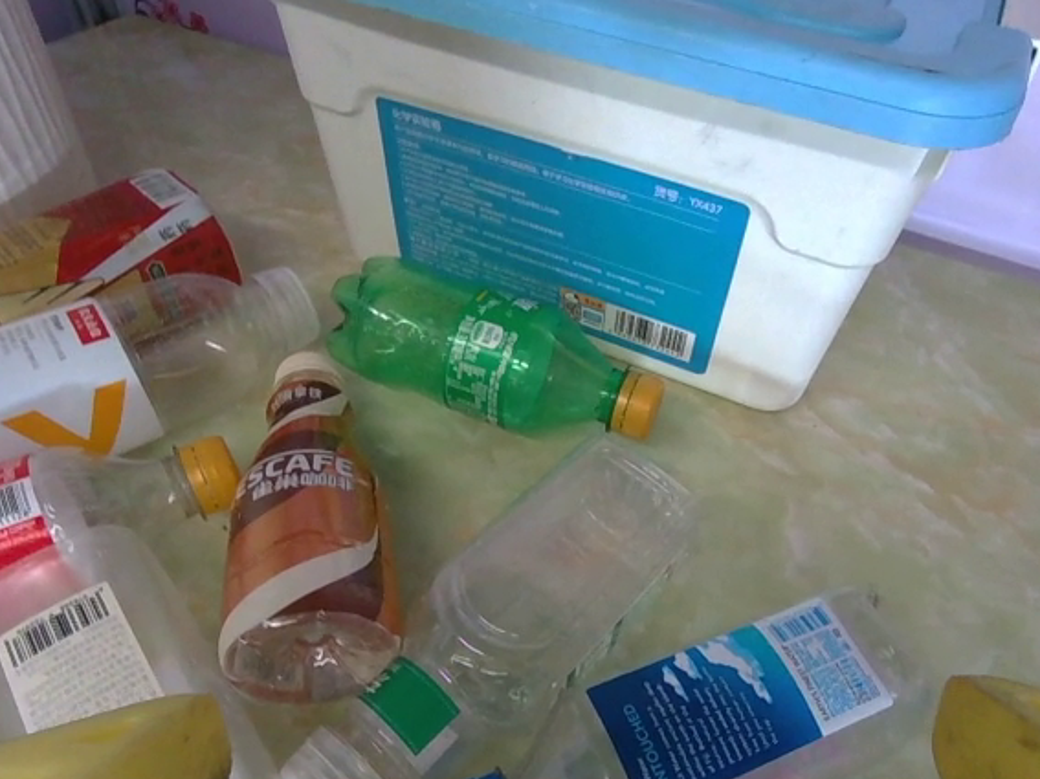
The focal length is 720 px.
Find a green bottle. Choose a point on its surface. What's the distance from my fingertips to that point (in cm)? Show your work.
Where the fingertips would meet: pixel (579, 720), depth: about 9.3 cm
Green bottle: pixel (514, 365), depth: about 31.2 cm
Ahead = object depth - fingertip depth = 31.2 - 9.3 = 21.9 cm
Right of the fingertips: about -2.4 cm
Down from the fingertips: about -6.9 cm
Total distance = sqrt(ahead^2 + right^2 + down^2) = sqrt(21.9^2 + (-2.4)^2 + (-6.9)^2) = 23.1 cm
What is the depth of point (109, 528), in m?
0.244
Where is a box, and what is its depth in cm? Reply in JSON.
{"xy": [694, 175], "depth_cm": 28.5}
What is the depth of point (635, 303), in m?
0.350
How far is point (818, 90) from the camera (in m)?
0.229
